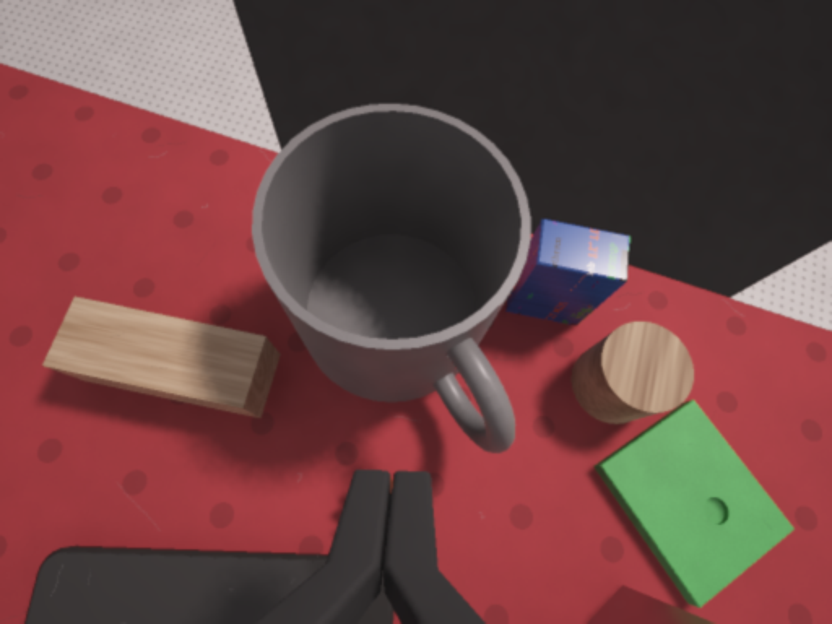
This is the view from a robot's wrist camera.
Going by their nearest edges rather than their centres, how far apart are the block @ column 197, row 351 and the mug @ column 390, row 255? 1.3 centimeters
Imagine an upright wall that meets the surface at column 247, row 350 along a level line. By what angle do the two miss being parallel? 90 degrees
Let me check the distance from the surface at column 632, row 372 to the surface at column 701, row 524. 7.4 centimeters
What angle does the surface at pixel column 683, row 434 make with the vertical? 90 degrees
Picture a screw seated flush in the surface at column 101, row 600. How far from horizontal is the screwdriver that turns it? 90 degrees
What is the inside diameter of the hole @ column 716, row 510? 1.1 centimeters
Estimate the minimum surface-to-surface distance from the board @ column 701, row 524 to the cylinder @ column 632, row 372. 0.6 centimeters
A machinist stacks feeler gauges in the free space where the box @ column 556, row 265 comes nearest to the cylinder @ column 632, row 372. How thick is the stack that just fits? 1.3 centimeters
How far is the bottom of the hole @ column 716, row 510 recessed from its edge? 0.3 centimeters
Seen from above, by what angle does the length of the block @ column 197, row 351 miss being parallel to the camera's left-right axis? 11 degrees
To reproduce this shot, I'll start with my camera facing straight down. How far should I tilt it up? 20 degrees
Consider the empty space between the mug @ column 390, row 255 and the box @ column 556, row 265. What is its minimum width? 1.2 centimeters
